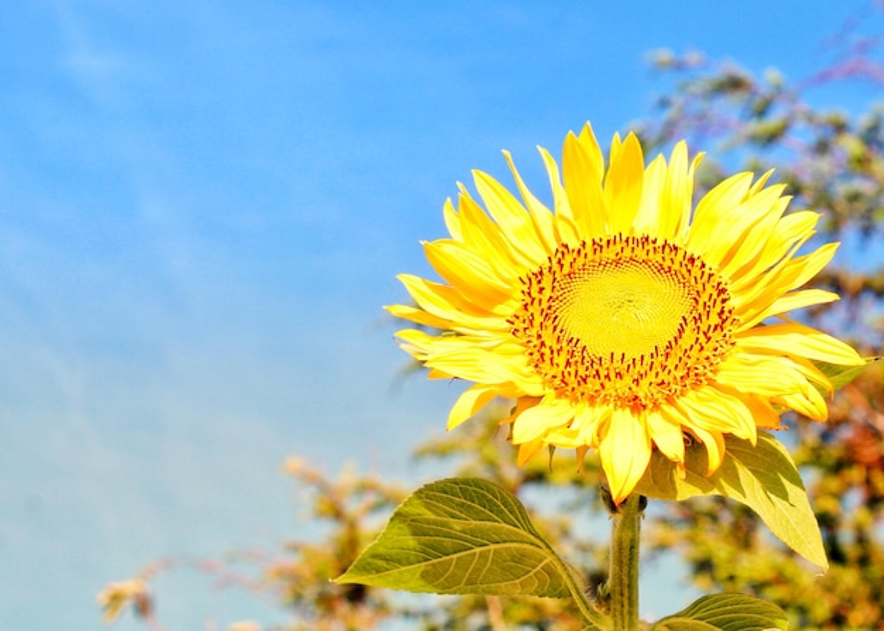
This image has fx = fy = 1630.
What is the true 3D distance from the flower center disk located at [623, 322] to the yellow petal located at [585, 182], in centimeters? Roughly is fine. Approximately 6 cm
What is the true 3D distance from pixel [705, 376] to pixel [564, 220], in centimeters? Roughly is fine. Approximately 9 cm
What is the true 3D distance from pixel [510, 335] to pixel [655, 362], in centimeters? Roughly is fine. Approximately 6 cm
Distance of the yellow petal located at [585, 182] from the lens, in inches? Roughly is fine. Approximately 27 in
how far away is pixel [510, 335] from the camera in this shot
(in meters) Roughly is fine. Approximately 0.69 m
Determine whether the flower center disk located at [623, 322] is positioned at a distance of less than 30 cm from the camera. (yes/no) No
